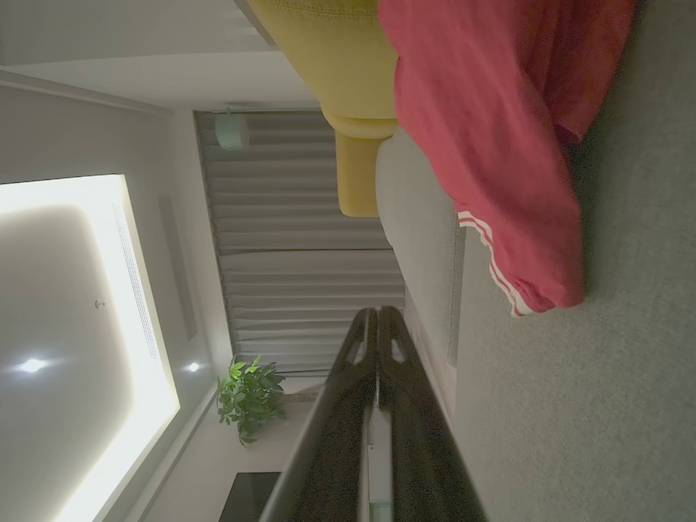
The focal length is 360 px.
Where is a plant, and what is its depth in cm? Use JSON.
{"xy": [249, 392], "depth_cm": 360.2}
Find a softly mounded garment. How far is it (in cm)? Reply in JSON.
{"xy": [507, 62], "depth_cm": 15.0}
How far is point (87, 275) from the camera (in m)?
2.37
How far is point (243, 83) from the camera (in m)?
2.30
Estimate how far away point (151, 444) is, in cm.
308.1
